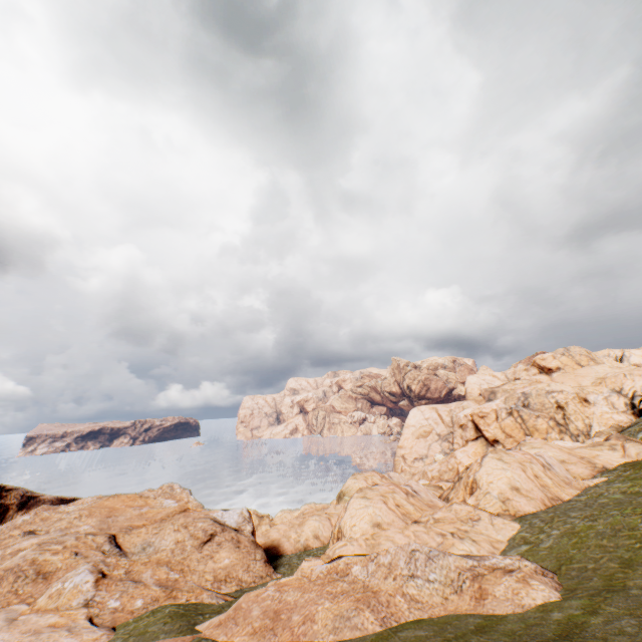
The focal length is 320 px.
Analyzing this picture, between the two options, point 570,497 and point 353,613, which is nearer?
point 353,613

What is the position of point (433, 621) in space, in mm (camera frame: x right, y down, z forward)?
(5067, 13491, 14414)

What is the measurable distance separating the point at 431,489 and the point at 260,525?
29.2 meters

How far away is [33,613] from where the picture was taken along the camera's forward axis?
66.2ft

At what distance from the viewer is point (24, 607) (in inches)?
826

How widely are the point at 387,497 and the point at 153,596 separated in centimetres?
2150

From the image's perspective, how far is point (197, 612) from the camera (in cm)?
2008

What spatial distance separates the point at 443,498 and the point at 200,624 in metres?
33.6

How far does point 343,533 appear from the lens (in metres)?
30.5

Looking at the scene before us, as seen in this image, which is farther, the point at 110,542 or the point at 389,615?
the point at 110,542

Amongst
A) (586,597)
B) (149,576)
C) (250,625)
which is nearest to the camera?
(586,597)

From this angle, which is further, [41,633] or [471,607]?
[41,633]

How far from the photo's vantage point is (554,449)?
46.3m

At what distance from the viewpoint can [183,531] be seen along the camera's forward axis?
31.0m

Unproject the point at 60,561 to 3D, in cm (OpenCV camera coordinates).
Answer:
(-2031, 1875, 2505)

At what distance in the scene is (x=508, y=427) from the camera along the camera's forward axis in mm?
70750

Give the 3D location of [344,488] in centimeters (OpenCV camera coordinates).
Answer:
(411, 2912, 5597)

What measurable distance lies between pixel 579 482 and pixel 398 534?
88.5ft

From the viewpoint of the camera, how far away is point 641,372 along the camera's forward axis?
66.8 meters

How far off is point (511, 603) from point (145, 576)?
2514cm

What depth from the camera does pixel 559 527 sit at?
77.0 ft

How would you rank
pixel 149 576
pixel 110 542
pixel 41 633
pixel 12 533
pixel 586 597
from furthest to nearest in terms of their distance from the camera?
pixel 12 533 > pixel 110 542 > pixel 149 576 > pixel 41 633 > pixel 586 597

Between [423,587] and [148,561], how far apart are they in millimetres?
24725
